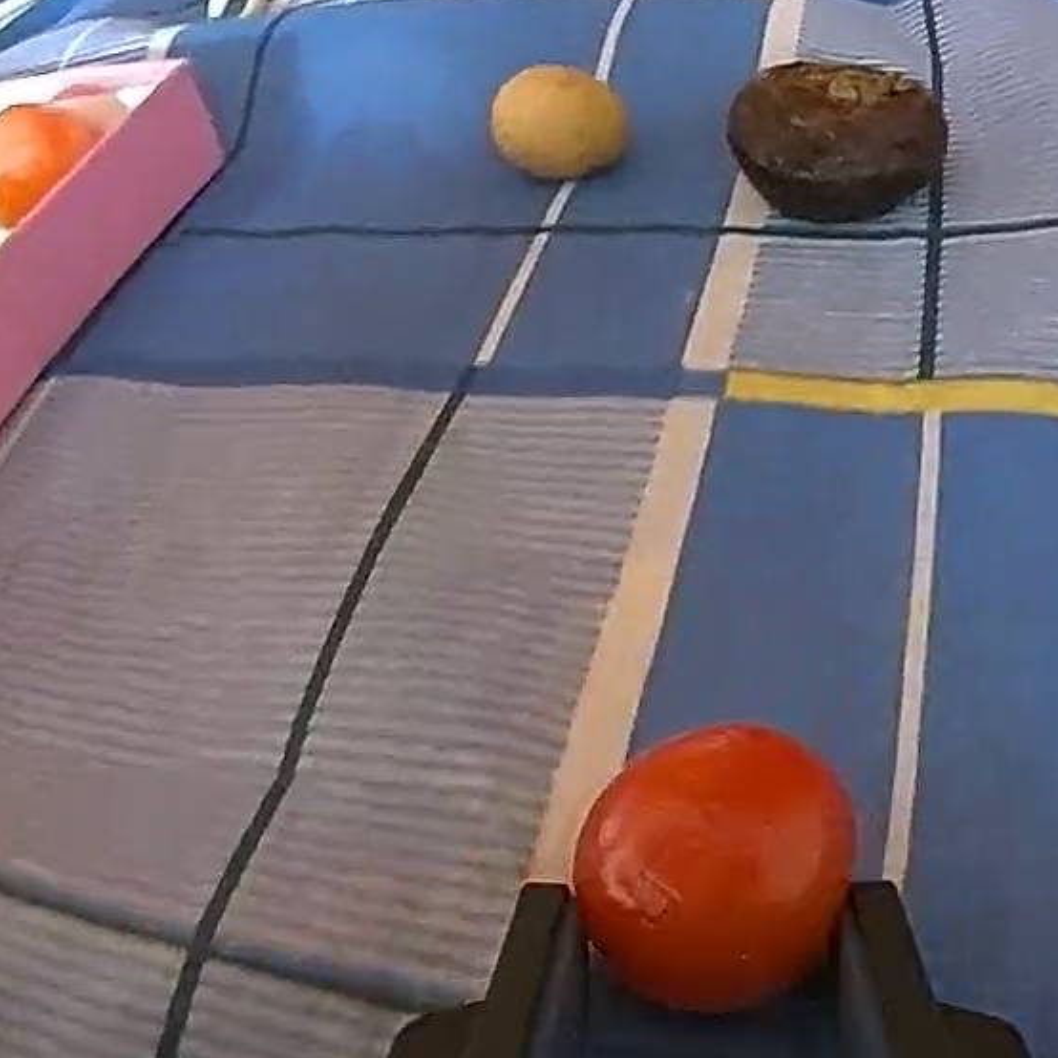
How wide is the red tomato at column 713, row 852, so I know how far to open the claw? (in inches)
I'd say 1.1 in.

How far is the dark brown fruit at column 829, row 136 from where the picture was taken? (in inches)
It's about 8.2 in away.

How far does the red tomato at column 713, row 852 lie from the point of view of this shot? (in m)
It's about 0.111 m away.

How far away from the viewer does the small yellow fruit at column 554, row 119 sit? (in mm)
The camera is 227 mm from the small yellow fruit at column 554, row 119.

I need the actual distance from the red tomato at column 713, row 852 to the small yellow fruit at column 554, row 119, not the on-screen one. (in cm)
Somewhere around 17.2 cm.

